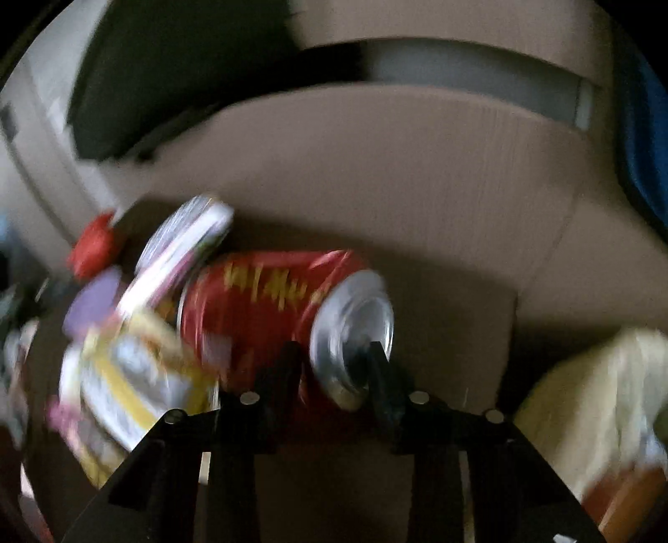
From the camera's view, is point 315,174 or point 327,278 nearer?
point 327,278

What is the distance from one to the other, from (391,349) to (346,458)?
67 mm

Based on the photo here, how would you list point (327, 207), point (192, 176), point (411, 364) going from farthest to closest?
point (192, 176)
point (327, 207)
point (411, 364)

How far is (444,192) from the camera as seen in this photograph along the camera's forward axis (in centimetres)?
13.3

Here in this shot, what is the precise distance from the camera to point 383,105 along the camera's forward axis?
0.109 m

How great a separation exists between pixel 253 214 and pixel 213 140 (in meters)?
0.087

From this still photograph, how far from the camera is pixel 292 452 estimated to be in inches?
4.47

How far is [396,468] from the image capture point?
101mm

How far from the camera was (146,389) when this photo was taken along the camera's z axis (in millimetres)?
104

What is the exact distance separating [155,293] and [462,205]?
0.672ft

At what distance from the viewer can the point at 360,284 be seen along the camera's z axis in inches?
4.63

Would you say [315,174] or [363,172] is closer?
[363,172]

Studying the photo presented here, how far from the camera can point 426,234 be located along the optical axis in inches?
6.44

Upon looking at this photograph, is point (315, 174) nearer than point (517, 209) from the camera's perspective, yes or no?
No

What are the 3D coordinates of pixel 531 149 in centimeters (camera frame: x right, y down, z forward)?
(9.6, -6.3, 8.3)

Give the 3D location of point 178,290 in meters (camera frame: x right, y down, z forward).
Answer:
(-0.112, 0.006, 0.165)

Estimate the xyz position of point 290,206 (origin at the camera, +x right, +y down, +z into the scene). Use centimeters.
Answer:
(-3.6, -6.4, 21.2)

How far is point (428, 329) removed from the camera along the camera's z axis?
0.477 ft

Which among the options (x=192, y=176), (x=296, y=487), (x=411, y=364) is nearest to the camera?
(x=296, y=487)

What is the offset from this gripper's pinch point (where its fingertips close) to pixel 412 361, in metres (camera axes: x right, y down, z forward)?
(0.044, 0.009, 0.006)

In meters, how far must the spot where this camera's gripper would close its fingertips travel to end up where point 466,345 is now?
0.078

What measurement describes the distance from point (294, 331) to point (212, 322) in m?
0.044

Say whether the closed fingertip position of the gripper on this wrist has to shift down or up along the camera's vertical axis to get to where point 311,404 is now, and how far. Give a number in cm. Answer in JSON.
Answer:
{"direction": "down", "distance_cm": 2.6}

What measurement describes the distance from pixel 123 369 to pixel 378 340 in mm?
148

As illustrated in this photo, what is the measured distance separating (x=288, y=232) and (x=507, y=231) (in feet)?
0.559

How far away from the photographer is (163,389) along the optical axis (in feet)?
0.349

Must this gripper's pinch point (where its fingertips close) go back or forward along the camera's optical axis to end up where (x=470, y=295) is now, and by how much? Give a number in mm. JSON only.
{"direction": "forward", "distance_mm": 24}
